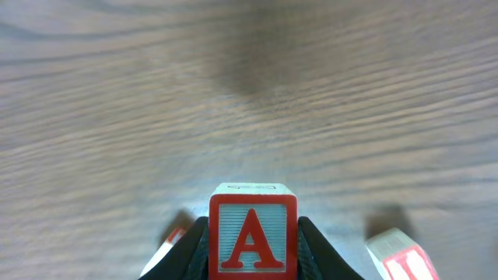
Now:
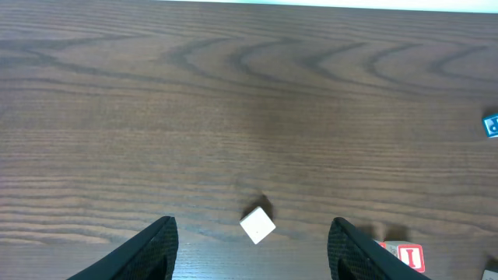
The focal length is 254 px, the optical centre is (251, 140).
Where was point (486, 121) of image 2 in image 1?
out of view
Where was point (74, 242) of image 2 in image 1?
out of view
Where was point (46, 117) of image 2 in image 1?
out of view
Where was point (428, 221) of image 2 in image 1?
[455, 189]
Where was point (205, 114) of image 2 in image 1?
[60, 106]
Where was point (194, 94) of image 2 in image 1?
[31, 77]
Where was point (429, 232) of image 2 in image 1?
[457, 206]
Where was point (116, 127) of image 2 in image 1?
out of view
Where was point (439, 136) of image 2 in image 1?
[474, 31]
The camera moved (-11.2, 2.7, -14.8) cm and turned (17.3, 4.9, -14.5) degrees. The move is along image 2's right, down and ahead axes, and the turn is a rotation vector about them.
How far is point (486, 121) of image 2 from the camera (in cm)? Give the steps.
Same point in image 1: out of view, so can't triangulate
Estimated depth ≈ 36.6 cm
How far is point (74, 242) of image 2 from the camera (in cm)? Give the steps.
Same point in image 1: out of view, so can't triangulate
Estimated depth ≈ 30.3 cm
